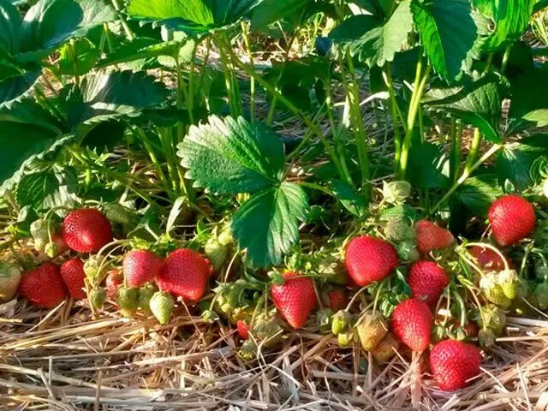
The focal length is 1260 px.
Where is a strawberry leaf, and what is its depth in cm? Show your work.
Pixel: (232, 156)
Edge pixels: (179, 150), (283, 161)
Size in the image = √((283 - 179)² + (161 - 150)²) = 105 px
Physical size ≈ 7.7 cm
Depth = focal length × physical size / size in the image = 1260 × 7.7 / 105 = 92.4 cm
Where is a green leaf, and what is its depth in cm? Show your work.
Pixel: (111, 96)
Edge pixels: (61, 105), (164, 86)
Size in the image = √((164 - 61)² + (105 - 86)²) = 105 px
Physical size ≈ 8.1 cm
Depth = focal length × physical size / size in the image = 1260 × 8.1 / 105 = 97.2 cm
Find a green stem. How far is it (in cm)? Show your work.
Pixel: (360, 128)
Edge pixels: (348, 52), (368, 196)
Size in the image = √((368 - 348)² + (196 - 52)²) = 145 px
Physical size ≈ 11.6 cm
Depth = focal length × physical size / size in the image = 1260 × 11.6 / 145 = 100.8 cm
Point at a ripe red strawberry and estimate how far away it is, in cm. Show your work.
Pixel: (294, 299)
Edge pixels: (291, 272), (298, 328)
Size in the image = √((298 - 291)² + (328 - 272)²) = 56 px
Physical size ≈ 4.1 cm
Depth = focal length × physical size / size in the image = 1260 × 4.1 / 56 = 92.2 cm
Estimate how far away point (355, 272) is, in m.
0.921
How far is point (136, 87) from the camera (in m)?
0.974
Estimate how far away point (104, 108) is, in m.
0.973
